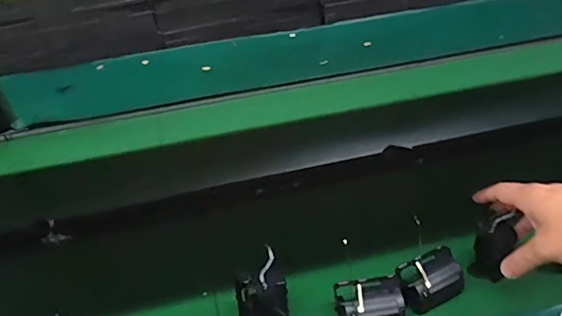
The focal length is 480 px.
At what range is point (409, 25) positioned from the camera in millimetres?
1167

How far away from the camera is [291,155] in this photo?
0.948 metres

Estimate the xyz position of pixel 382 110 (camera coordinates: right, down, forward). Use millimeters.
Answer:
(203, -94, 954)

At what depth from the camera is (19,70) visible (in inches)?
46.29

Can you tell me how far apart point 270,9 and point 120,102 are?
48.2 cm

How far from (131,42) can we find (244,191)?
73.1 centimetres

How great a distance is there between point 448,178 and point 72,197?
645mm

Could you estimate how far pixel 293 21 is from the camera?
1328mm

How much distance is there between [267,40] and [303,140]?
0.424 metres

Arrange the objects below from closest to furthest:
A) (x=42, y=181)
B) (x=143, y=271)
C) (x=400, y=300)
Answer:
1. (x=400, y=300)
2. (x=143, y=271)
3. (x=42, y=181)

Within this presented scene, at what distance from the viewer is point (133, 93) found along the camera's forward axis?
114.3 centimetres

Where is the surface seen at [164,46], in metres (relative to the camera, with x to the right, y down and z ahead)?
(-0.314, -0.300, 1.292)

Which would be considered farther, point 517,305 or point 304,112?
point 304,112

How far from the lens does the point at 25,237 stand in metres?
0.675

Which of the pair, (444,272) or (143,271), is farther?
(143,271)

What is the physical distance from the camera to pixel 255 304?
52.8cm

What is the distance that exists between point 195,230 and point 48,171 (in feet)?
0.937

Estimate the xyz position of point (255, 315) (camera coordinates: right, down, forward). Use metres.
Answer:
(-0.029, 0.175, 0.524)

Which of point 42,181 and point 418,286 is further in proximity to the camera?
point 42,181

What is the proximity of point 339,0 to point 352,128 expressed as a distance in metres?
0.517

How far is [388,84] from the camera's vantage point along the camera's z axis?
1.016 metres

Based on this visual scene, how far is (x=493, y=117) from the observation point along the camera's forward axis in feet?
2.994

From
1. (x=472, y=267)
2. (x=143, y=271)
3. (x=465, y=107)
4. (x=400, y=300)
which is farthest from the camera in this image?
(x=465, y=107)
